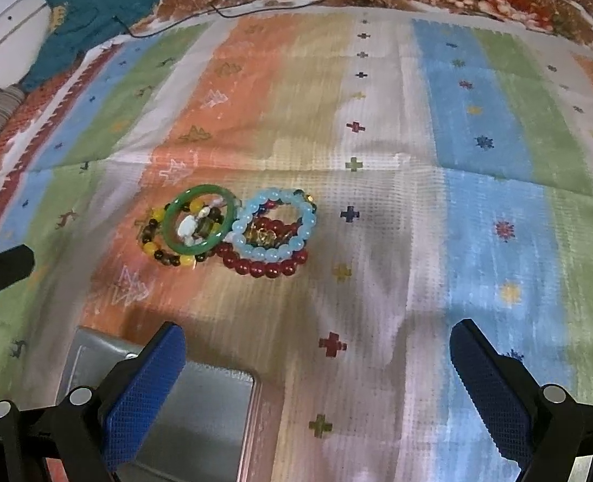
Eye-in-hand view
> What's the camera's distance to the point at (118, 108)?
Along the camera's viewing axis, the point at (118, 108) is 436 millimeters out.
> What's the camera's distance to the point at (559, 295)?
Along the camera's viewing axis, the point at (559, 295) is 216 millimeters out.
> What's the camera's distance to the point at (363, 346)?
Along the camera's viewing axis, the point at (363, 346) is 223 millimeters out.
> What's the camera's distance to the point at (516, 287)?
Along the camera's viewing axis, the point at (516, 287) is 227 millimeters out.
